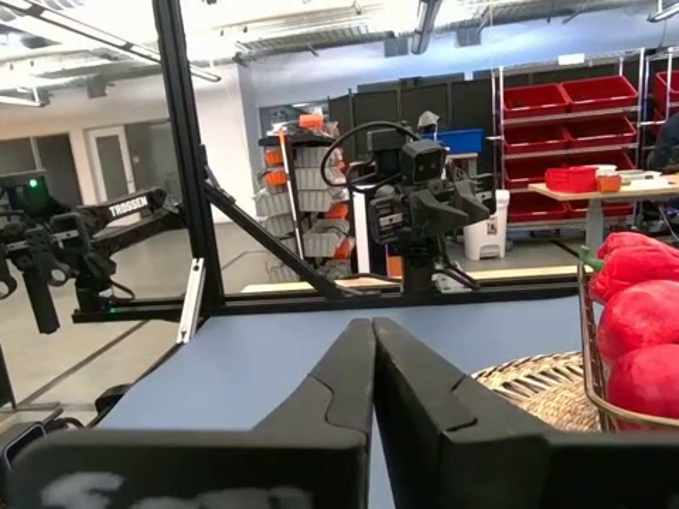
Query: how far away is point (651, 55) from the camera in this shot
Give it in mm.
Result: 4038 mm
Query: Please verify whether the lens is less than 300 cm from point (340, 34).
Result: no
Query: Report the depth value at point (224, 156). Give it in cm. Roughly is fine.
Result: 525 cm
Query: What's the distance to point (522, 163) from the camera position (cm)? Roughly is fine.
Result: 417 cm
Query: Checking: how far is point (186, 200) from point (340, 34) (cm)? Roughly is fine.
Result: 495 cm
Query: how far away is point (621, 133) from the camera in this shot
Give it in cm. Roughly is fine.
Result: 408 cm
